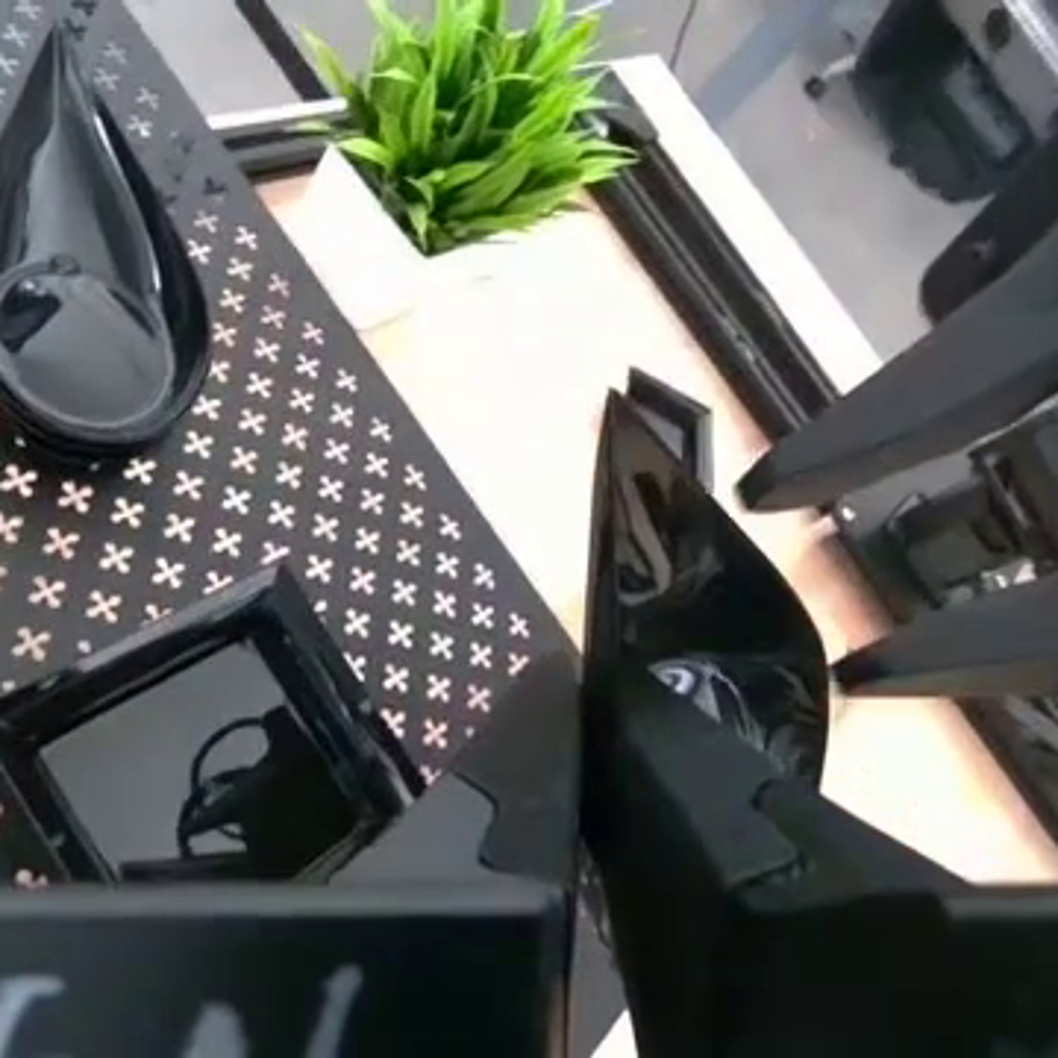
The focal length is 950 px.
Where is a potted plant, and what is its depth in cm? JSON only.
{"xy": [480, 107], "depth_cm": 35.7}
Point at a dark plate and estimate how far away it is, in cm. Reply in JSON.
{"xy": [686, 636], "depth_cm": 11.6}
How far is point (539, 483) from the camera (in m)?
0.472
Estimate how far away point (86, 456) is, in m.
0.205
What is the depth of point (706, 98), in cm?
204.5
